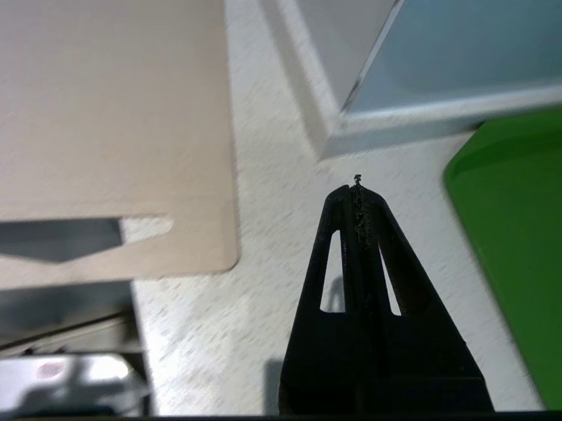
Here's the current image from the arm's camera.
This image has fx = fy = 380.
> Next: point (535, 153) or point (287, 162), which is closer to the camera?
A. point (535, 153)
B. point (287, 162)
B
> As seen in the photo, which lies farther from the camera: point (75, 41) or point (30, 230)?
A. point (75, 41)
B. point (30, 230)
A
> depth of point (3, 170)
A. 30 centimeters
B. 14 centimeters
A
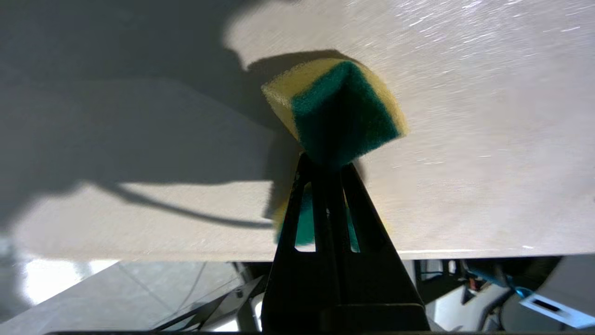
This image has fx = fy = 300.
> Next: point (129, 297) or point (57, 284), which is closer to the camera?
A. point (129, 297)
B. point (57, 284)
B
> As seen in the photo, which lies farther from the camera: point (64, 264) or point (115, 308)?
A. point (64, 264)
B. point (115, 308)
B
> depth of point (78, 307)
A. 282 centimeters
B. 545 centimeters
C. 146 centimeters
C
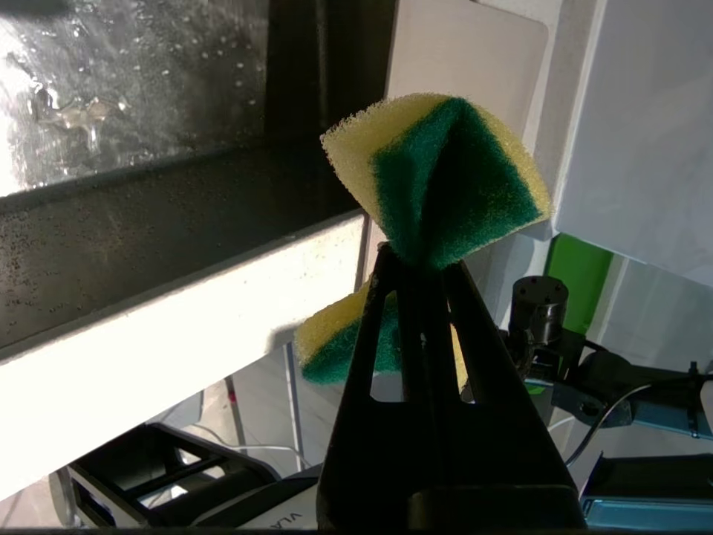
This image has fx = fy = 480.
> Next: point (304, 508) or point (325, 349), which is closer to the camera?
A. point (304, 508)
B. point (325, 349)
B
> As seen in the photo, which lies farther from the camera: point (114, 242) or point (88, 368)?
A. point (88, 368)
B. point (114, 242)
B
> depth of point (266, 53)
A. 19 centimeters
B. 33 centimeters
C. 99 centimeters
D. 57 centimeters
D
